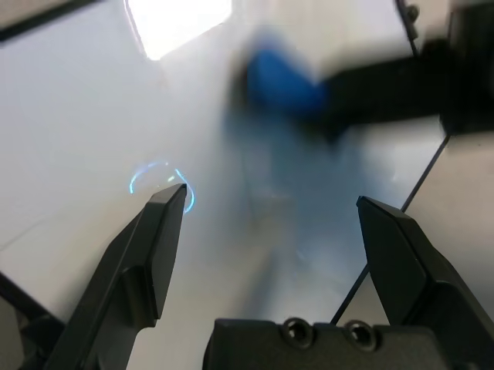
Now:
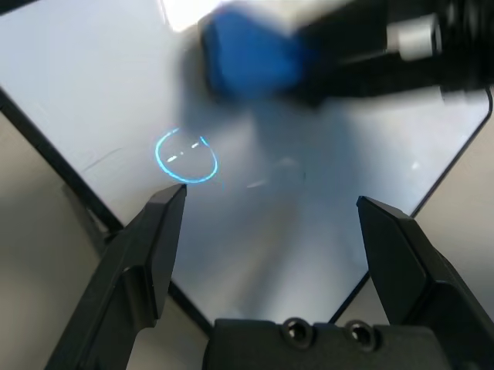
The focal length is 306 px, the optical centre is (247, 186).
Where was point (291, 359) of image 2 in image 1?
on the gripper
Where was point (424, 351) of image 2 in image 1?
on the gripper
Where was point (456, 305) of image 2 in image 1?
on the gripper
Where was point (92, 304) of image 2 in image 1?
on the gripper
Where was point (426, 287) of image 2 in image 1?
on the gripper
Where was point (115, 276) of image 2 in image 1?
on the gripper
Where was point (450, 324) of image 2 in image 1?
on the gripper
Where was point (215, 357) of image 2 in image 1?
on the gripper
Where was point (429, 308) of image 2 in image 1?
on the gripper
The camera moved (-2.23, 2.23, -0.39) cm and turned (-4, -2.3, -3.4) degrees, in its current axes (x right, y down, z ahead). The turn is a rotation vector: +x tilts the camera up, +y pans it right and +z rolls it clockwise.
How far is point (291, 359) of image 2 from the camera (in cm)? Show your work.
Match in image 1: it moves with the camera, so can't triangulate
Depth by eye ≈ 5.5 cm
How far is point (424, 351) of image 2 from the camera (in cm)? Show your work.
Match in image 1: it moves with the camera, so can't triangulate
Depth by eye ≈ 5.7 cm
